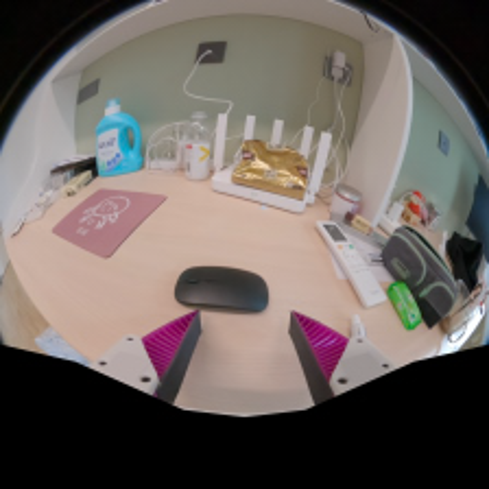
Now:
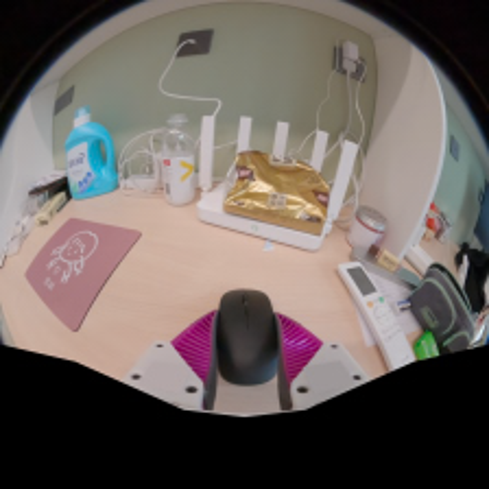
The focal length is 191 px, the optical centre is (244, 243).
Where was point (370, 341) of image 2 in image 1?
[341, 276]
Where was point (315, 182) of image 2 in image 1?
[297, 160]
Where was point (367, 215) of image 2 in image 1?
[345, 189]
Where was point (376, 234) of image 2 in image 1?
[352, 204]
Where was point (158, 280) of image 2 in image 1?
[181, 223]
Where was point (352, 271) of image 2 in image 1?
[328, 227]
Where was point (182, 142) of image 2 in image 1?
[200, 134]
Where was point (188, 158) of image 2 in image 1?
[206, 144]
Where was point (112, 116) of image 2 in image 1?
[138, 109]
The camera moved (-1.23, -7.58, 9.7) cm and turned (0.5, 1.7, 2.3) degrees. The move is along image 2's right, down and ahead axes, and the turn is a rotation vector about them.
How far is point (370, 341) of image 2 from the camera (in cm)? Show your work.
In image 1: (341, 276)
Lens distortion: too large to triangulate
Estimated depth ≈ 17.6 cm
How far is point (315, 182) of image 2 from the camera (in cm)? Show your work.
In image 1: (297, 160)
Lens distortion: too large to triangulate
Estimated depth ≈ 25.0 cm
